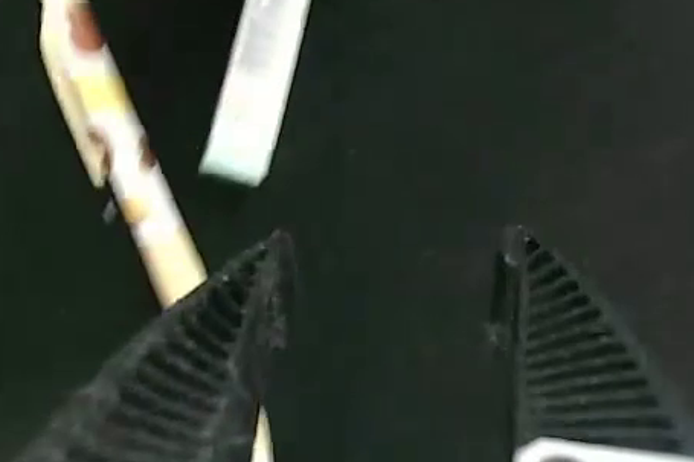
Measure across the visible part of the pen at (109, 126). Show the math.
Actual size ≈ 1.7 cm
Endpoints: (75, 142), (135, 115)
Size in pixels = √((135 - 75)² + (142 - 115)²) = 66 px
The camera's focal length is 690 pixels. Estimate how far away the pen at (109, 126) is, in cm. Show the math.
Depth = focal length × actual size / size in pixels = 690 × 1.7 / 66 = 17.8 cm
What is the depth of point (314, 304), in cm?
20.6
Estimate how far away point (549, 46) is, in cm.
24.3
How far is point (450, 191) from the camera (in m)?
0.224
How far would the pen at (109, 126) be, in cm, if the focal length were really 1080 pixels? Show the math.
Depth = focal length × actual size / size in pixels = 1080 × 1.7 / 66 = 27.8 cm
